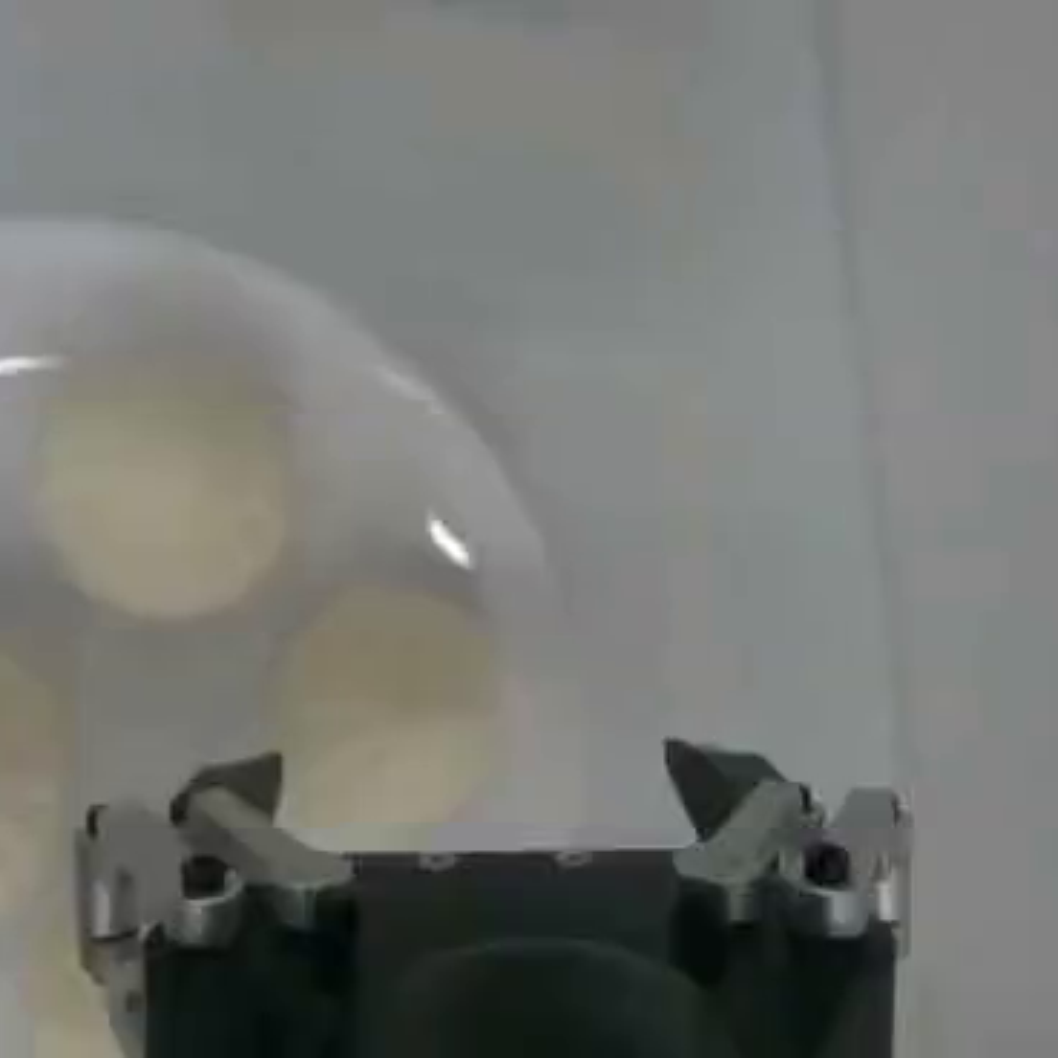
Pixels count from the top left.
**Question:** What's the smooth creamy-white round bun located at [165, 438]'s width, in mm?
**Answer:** 79mm

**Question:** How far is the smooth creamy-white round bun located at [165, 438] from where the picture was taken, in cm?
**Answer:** 29.8cm

